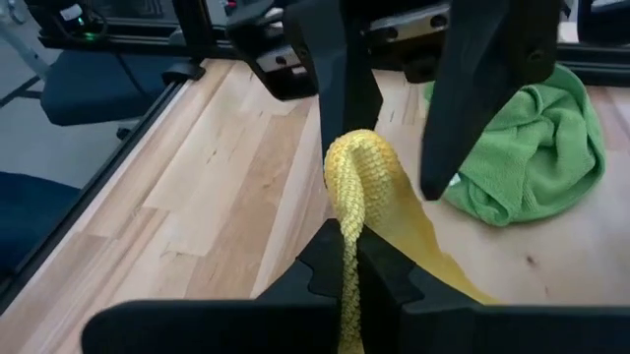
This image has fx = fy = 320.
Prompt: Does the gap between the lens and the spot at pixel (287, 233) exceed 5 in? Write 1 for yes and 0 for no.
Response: 1

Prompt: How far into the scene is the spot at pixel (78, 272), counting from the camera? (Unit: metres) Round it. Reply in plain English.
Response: The estimated depth of the spot at pixel (78, 272) from the camera is 0.25 m.

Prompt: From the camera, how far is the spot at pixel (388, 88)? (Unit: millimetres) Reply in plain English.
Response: The spot at pixel (388, 88) has a depth from the camera of 400 mm.

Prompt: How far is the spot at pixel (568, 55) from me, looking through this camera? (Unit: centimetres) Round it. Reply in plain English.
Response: The range from the camera to the spot at pixel (568, 55) is 39 cm.

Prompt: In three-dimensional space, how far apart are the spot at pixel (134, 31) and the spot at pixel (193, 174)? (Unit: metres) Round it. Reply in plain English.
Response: Measured point to point, the spot at pixel (134, 31) and the spot at pixel (193, 174) are 0.25 m apart.

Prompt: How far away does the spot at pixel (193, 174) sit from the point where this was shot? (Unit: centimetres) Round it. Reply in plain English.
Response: Along the camera's viewing axis, the spot at pixel (193, 174) is 32 cm out.

